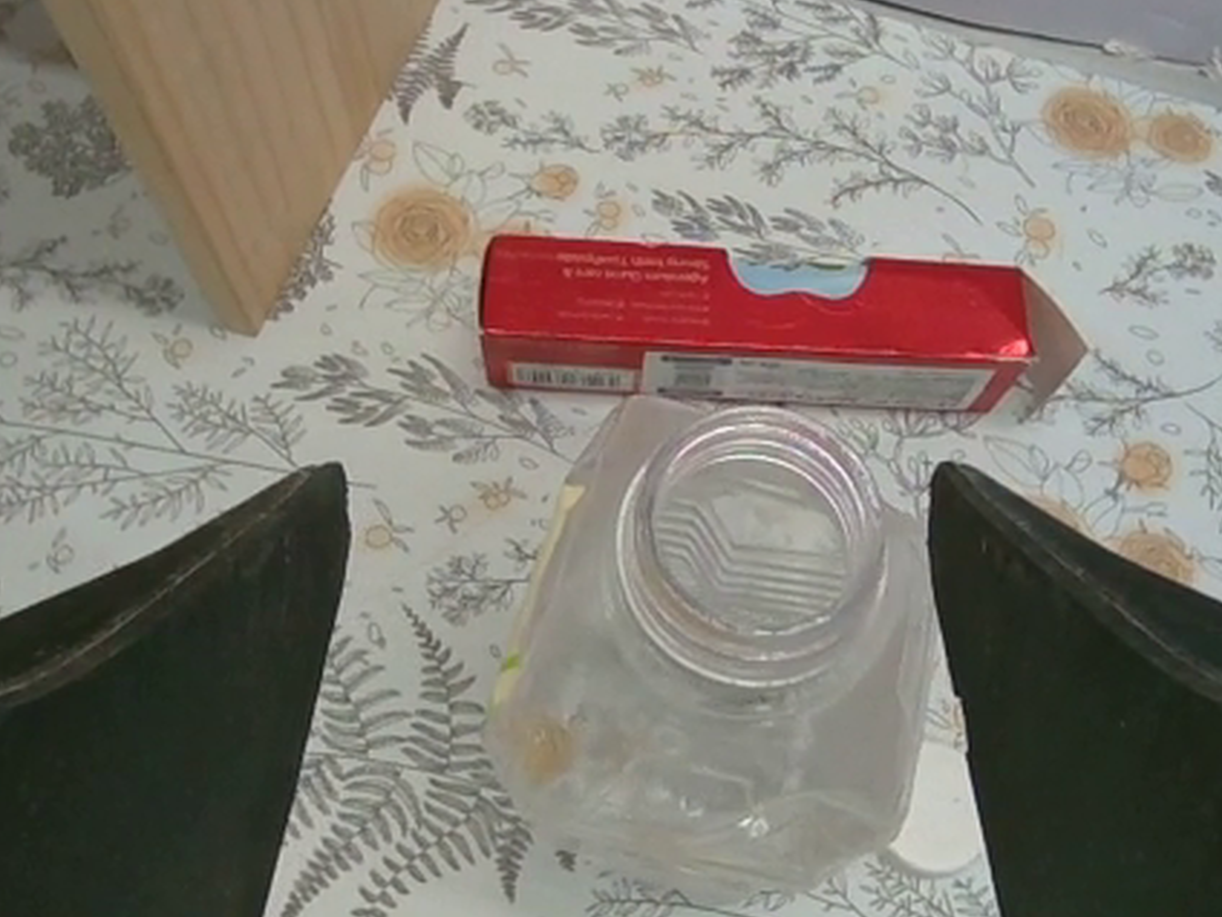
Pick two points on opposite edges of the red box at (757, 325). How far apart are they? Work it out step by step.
True size ≈ 20.4 cm
Edges: (479, 309), (1080, 345)
Size in pixels = √((1080 - 479)² + (345 - 309)²) = 602 px
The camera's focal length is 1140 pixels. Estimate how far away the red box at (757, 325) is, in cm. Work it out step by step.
Depth = focal length · true size / size in pixels = 1140 · 20.4 / 602 = 38.6 cm
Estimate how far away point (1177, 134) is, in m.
0.495
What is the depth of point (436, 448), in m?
0.405
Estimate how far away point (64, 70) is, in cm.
47.9
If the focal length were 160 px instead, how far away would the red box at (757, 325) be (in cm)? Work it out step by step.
Depth = focal length · true size / size in pixels = 160 · 20.4 / 602 = 5.4 cm
